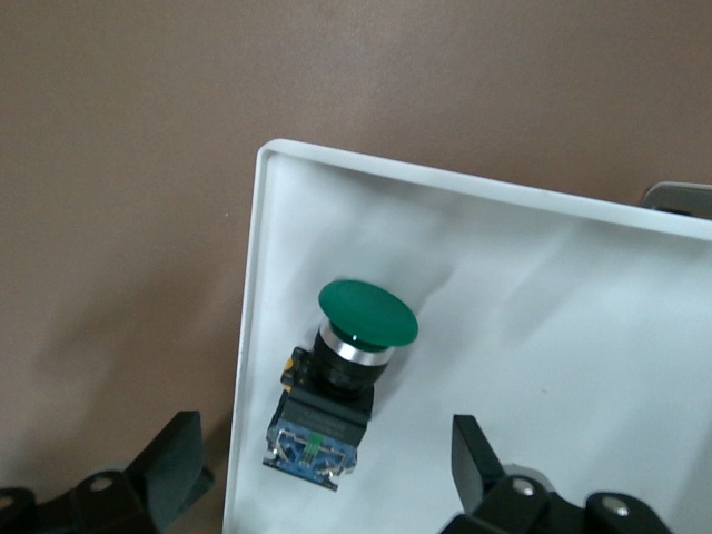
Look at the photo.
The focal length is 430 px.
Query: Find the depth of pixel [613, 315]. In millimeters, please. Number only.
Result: 187
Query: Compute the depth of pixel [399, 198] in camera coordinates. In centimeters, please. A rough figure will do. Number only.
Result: 19
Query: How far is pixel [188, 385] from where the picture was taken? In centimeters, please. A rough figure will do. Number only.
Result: 28
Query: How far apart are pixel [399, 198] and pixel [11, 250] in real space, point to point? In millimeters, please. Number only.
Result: 241
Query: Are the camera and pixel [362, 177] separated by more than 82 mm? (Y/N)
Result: Y
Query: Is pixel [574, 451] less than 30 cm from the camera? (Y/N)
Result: Y
